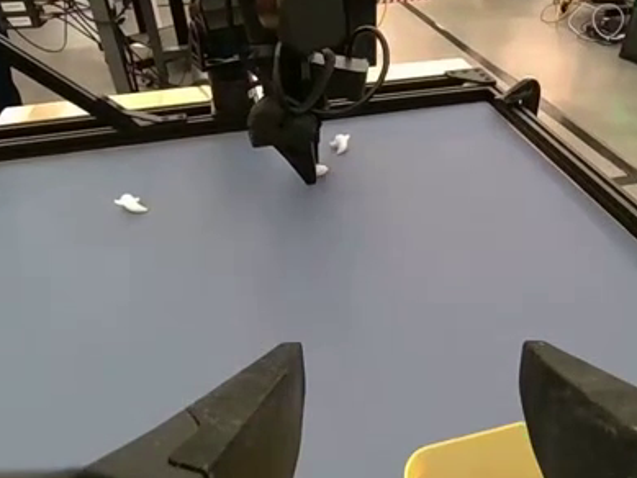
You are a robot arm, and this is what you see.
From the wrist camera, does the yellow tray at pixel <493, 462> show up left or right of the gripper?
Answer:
right
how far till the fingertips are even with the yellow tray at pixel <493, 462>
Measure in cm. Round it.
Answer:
14
